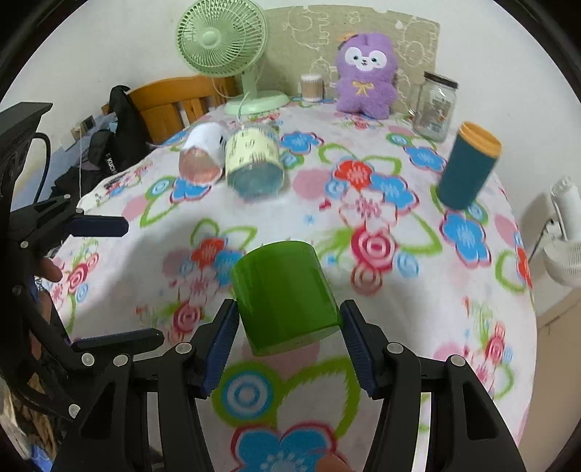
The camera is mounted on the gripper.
The pale yellow cup at (254, 163): less than 9.1 centimetres from camera? Write 1 for yes and 0 for no.
Answer: 0
Please report the distance between the lens and the flowered bench at (363, 217). Reply in plain English.
Answer: The range from the camera to the flowered bench at (363, 217) is 22.9 centimetres.
Can you see whether the white bottle at (202, 155) or the green cup at (285, 296) is farther from the camera? Reply in plain English.
Answer: Between the white bottle at (202, 155) and the green cup at (285, 296), the more distant from the lens is the white bottle.
From the camera, how far is the purple plush at (365, 73)? Reply in plain English.
Answer: The purple plush at (365, 73) is at a depth of 33.8 centimetres.
Give me the depth of the teal tumbler at (468, 167). Reply in plain English.
Answer: From where the picture was taken, the teal tumbler at (468, 167) is about 17.8 centimetres away.
